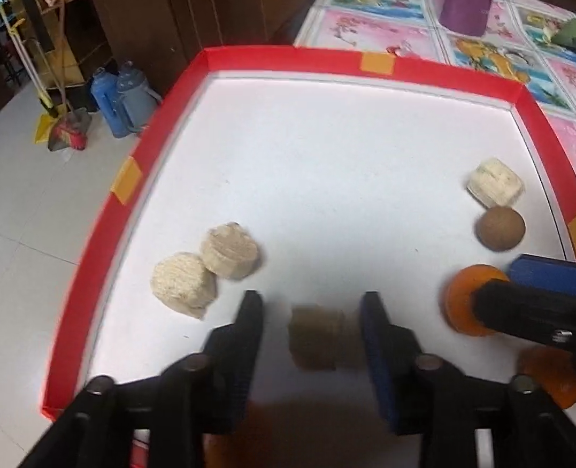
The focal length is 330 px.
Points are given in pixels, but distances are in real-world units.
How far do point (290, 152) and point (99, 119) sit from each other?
1867 millimetres

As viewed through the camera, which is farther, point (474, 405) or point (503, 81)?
point (503, 81)

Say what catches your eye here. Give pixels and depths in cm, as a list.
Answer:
- blurred beige chunk [315, 337]: 11.7 cm
- red-rimmed white tray [262, 59]: 22.3 cm

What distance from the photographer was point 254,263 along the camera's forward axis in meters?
0.153

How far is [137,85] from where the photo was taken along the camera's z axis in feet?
3.935

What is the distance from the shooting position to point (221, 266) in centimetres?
13.6

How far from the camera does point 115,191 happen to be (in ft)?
0.492

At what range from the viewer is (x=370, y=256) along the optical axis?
0.151 metres

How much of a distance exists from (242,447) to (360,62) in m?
0.238

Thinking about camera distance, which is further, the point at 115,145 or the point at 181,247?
the point at 115,145

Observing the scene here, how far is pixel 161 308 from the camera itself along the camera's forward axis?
0.471ft

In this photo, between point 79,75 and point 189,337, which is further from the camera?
point 79,75

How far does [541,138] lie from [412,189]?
0.375 feet

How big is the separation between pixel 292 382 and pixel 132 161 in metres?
0.136

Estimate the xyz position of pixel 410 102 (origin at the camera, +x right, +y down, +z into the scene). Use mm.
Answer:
(87, -93, 210)

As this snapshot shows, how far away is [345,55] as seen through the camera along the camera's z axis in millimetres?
210

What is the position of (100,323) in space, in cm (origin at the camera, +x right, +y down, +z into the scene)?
(-9.3, 4.5, 14.0)

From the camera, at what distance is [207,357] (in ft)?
0.274
